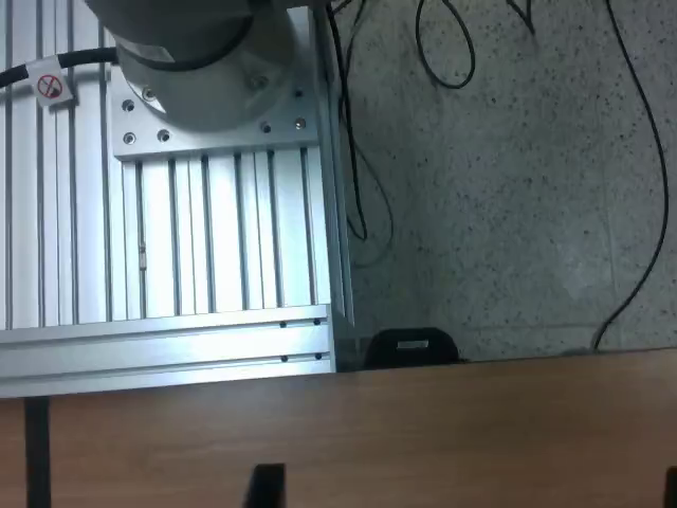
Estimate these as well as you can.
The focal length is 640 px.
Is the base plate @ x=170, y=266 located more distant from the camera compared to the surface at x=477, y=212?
No
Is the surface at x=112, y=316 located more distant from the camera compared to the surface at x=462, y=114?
No
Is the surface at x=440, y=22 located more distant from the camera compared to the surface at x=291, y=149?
Yes
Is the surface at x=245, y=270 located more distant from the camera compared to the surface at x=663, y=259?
No
